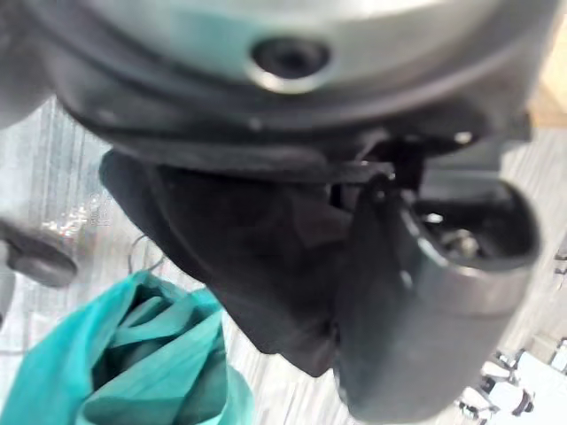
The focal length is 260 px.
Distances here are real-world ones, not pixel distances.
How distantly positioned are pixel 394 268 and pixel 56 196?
0.673m

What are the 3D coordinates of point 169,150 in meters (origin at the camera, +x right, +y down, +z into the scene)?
(-0.027, -0.017, 0.057)

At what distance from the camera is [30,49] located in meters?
0.097

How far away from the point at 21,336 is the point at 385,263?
867 mm

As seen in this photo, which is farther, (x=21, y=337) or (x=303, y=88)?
(x=21, y=337)

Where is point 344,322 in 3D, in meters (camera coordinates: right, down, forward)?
(0.013, 0.026, 0.071)

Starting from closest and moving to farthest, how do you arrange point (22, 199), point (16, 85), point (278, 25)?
point (278, 25), point (16, 85), point (22, 199)

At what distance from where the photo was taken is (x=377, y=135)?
0.051m

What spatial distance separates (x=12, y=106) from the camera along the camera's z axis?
138mm

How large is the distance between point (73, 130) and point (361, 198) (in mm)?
625

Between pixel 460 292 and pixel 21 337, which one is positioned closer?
pixel 460 292

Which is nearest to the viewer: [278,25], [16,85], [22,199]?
[278,25]

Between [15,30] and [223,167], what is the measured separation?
0.084m

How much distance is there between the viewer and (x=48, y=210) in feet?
1.688

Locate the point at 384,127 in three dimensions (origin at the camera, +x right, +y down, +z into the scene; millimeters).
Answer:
(17, -19, 49)

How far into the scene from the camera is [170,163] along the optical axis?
0.207 ft

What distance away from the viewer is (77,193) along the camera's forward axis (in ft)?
1.733

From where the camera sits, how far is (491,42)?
0.129 ft

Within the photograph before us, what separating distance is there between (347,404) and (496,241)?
0.058 m

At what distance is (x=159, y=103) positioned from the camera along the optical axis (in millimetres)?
48

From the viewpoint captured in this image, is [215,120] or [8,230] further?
[8,230]

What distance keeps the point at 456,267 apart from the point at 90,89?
0.232ft

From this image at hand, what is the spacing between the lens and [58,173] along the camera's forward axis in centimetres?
50.0
